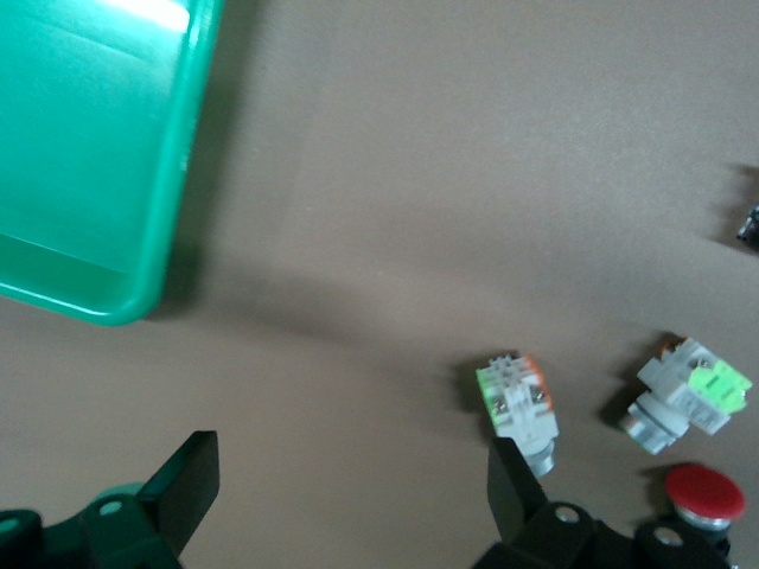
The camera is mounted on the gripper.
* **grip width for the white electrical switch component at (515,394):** 3.1 centimetres
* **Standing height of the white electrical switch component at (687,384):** 2.9 centimetres
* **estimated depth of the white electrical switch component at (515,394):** 22.8 centimetres
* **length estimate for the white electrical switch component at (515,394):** 6.8 centimetres
